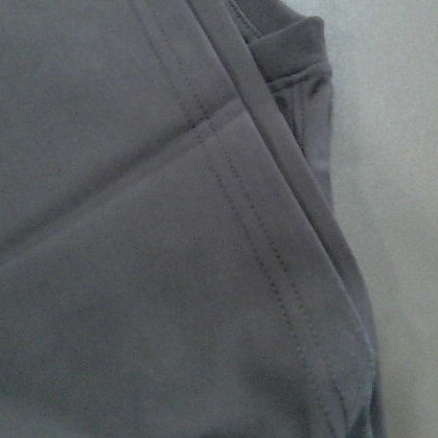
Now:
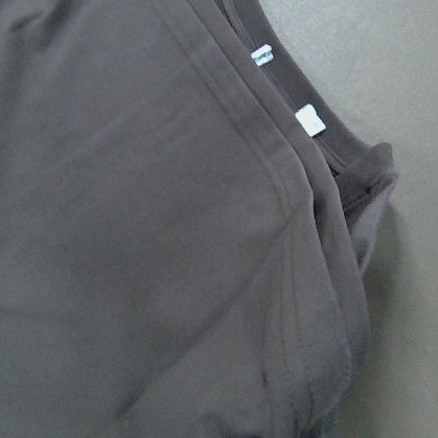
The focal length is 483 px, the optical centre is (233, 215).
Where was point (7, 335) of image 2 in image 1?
out of view
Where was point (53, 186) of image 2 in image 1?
out of view
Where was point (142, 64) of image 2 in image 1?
out of view
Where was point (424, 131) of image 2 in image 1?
[383, 74]
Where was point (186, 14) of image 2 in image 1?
out of view
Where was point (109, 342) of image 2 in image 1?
out of view
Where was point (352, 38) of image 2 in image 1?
out of view
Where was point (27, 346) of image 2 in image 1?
out of view
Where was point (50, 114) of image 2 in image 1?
out of view
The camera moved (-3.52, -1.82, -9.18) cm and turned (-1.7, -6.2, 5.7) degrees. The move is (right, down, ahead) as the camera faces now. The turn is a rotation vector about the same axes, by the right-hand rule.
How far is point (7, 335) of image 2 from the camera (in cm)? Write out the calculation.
Same point in image 1: out of view, so can't triangulate
Depth ≈ 29.3 cm
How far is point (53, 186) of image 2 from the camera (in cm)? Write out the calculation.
Same point in image 1: out of view, so can't triangulate
Depth ≈ 30.4 cm
